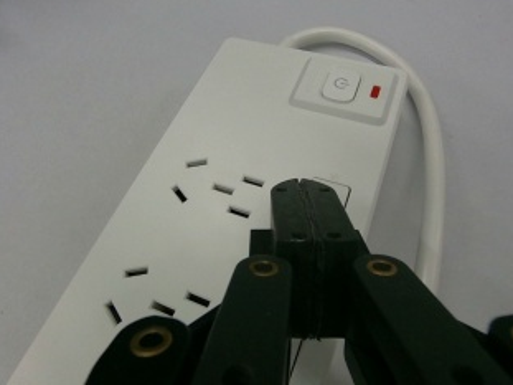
Judging by the image, how wide do you think the power button is (cm)?
Just about 1.2 centimeters.
Where along the depth axis is the power button, counting from the camera (cm)?
Depth: 14.3 centimeters.
